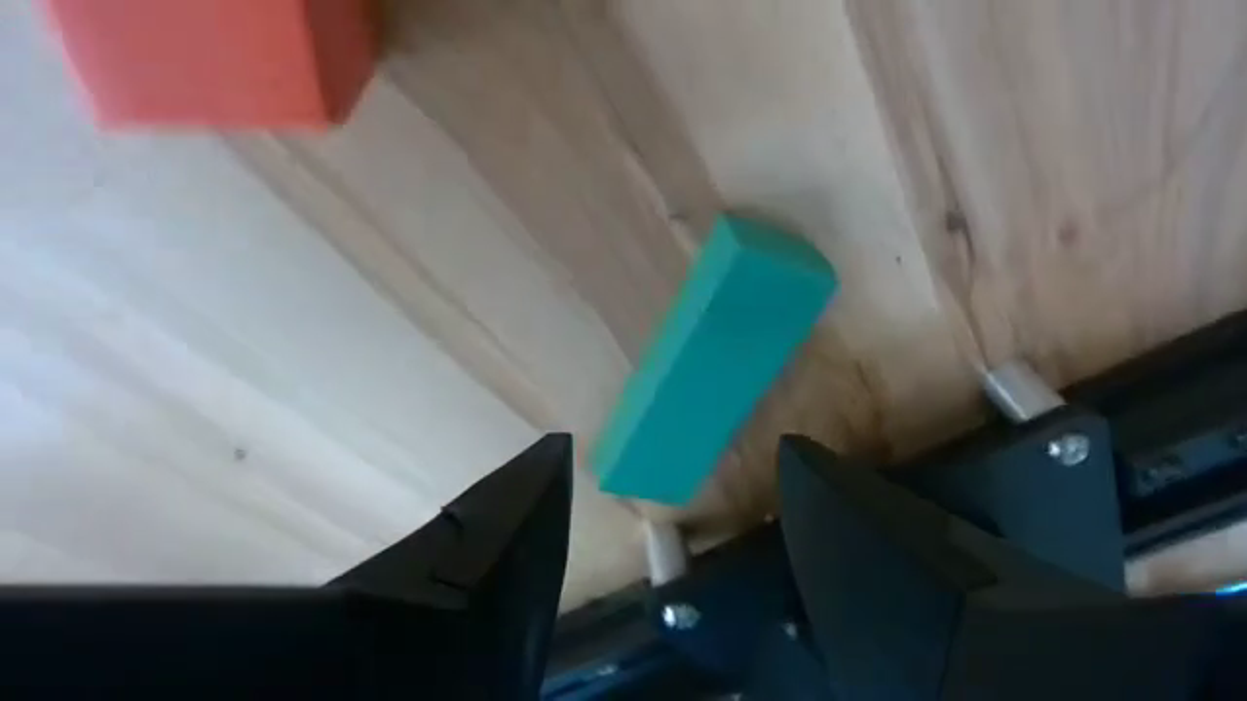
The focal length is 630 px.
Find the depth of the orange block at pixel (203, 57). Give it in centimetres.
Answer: Roughly 7 cm.
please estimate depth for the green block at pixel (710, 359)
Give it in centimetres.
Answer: Estimated at 13 cm.
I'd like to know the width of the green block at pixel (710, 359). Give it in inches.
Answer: About 1 in.
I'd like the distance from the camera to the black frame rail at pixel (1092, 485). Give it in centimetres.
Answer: 16 cm from the camera.
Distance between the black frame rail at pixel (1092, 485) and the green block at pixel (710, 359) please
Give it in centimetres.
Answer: Around 11 cm.
